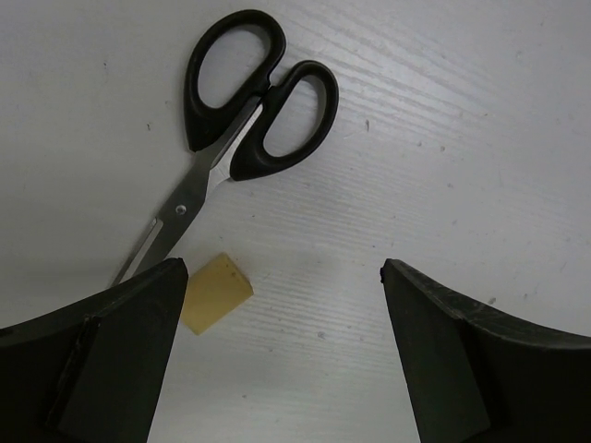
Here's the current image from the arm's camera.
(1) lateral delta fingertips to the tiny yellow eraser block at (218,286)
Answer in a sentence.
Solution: Lining my fingers up with the tiny yellow eraser block at (218,286) takes a sideways move of 1.2 inches to the left.
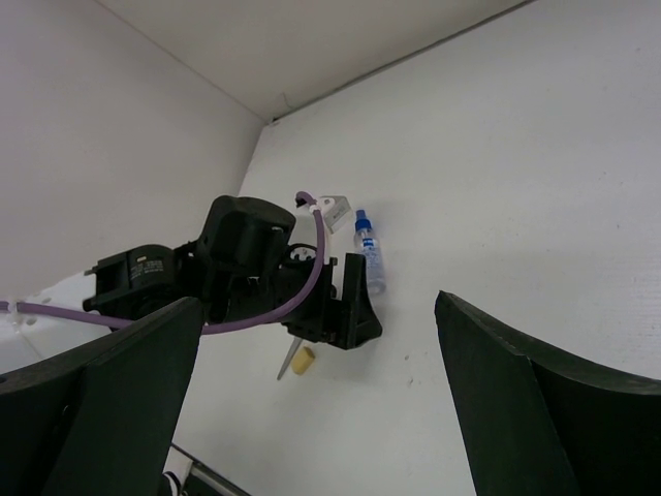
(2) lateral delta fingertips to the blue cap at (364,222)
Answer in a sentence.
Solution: Lining my fingers up with the blue cap at (364,222) takes a sideways move of 2.0 inches to the right.
